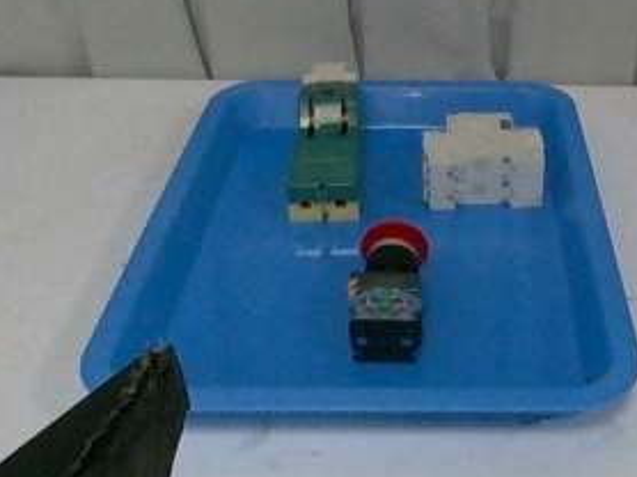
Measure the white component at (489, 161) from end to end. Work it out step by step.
True size ≈ 7.5 cm
Opposite edges: (425, 161), (544, 161)
Size in pixels = 544 - 425 = 119 px
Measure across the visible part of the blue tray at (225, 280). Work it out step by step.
True size ≈ 26.1 cm
Opposite edges: (135, 246), (609, 251)
Size in pixels = √((609 - 135)² + (251 - 246)²) = 474 px
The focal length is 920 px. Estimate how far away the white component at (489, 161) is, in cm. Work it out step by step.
Distance from the camera = focal length · true size / size in pixels = 920 · 7.5 / 119 = 58.0 cm
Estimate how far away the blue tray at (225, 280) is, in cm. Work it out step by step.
Distance from the camera = focal length · true size / size in pixels = 920 · 26.1 / 474 = 50.7 cm
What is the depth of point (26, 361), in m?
0.47
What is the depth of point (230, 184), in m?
0.61
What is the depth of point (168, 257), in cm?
50.9
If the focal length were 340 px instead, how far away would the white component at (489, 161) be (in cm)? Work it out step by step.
Distance from the camera = focal length · true size / size in pixels = 340 · 7.5 / 119 = 21.4 cm
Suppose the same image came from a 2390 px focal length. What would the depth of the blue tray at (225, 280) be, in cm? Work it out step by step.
Distance from the camera = focal length · true size / size in pixels = 2390 · 26.1 / 474 = 131.6 cm
